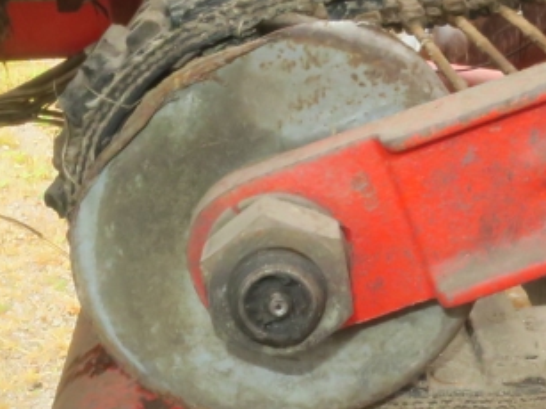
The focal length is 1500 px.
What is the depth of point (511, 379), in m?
0.498
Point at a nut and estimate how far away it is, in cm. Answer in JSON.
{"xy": [278, 276], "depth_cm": 42.6}
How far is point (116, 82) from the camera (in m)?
0.458
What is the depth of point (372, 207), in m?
0.440
